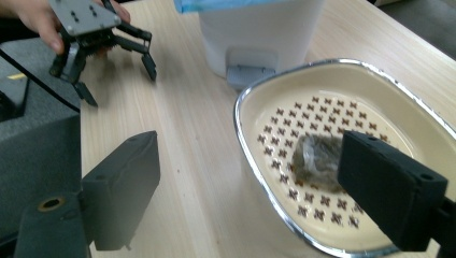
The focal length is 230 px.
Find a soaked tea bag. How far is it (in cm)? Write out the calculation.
Position in the image: (318, 148)
Edges: (317, 135), (317, 185)
Size in the image = 185 − 135 = 50 px
True size ≈ 3.8 cm
Distance from the camera = focal length × true size ÷ size in the image = 230 × 3.8 ÷ 50 = 17.5 cm
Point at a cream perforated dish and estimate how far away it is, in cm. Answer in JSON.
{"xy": [332, 96], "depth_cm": 21.6}
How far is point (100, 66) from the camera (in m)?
0.405
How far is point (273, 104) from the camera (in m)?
0.208
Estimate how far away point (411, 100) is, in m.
0.181
